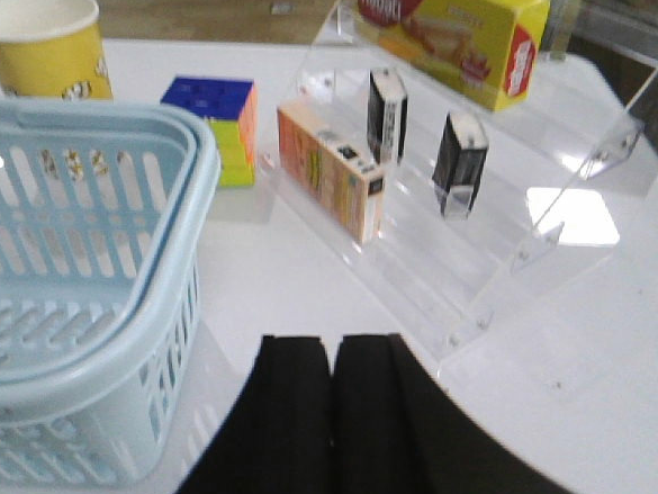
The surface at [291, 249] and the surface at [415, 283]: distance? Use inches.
My estimate is 4.9 in.
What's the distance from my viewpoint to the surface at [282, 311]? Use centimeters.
48.7 cm or so.
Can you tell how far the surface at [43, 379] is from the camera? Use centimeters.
Roughly 22.4 cm.
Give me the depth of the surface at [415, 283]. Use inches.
Close to 20.2 in.
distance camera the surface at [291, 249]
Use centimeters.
The depth is 54.1 cm.
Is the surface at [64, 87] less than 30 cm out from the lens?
Nope
